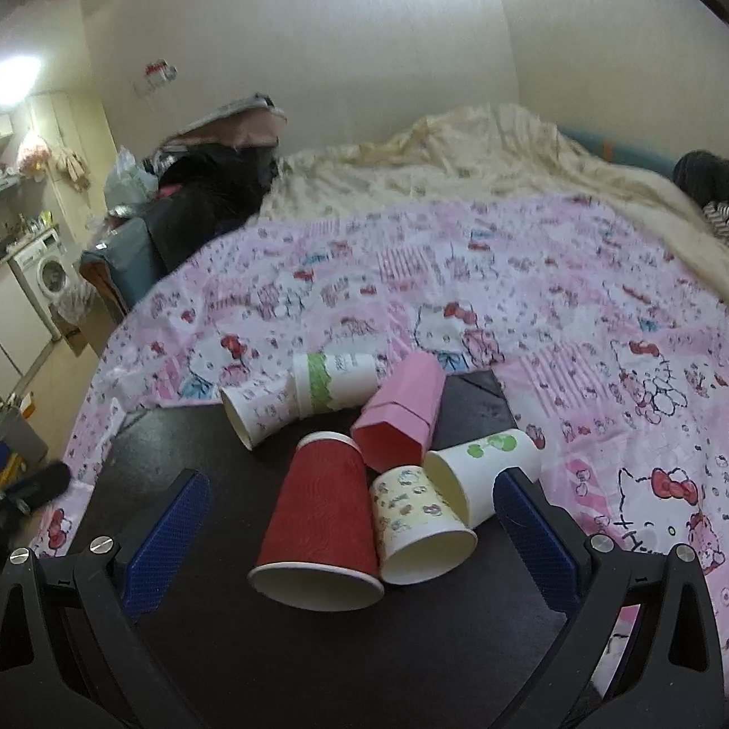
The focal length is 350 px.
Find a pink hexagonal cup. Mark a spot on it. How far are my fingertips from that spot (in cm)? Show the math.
Where the fingertips would meet: pixel (353, 467), depth ≈ 12.9 cm
Pink hexagonal cup: pixel (391, 431), depth ≈ 26.8 cm
Forward = object depth - fingertip depth = 26.8 - 12.9 = 13.9 cm
Right of the fingertips ≈ 3.1 cm
Down from the fingertips ≈ 1.0 cm
Distance = √(forward² + right² + down²) = √(13.9² + 3.1² + 1.0²) = 14.3 cm
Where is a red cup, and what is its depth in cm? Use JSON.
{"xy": [316, 560], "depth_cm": 17.3}
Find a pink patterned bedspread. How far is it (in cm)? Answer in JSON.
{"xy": [646, 396], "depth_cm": 28.4}
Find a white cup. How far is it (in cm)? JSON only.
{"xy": [463, 471], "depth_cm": 22.1}
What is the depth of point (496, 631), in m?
0.18
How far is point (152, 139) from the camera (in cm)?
122.6
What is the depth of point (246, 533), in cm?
27.7
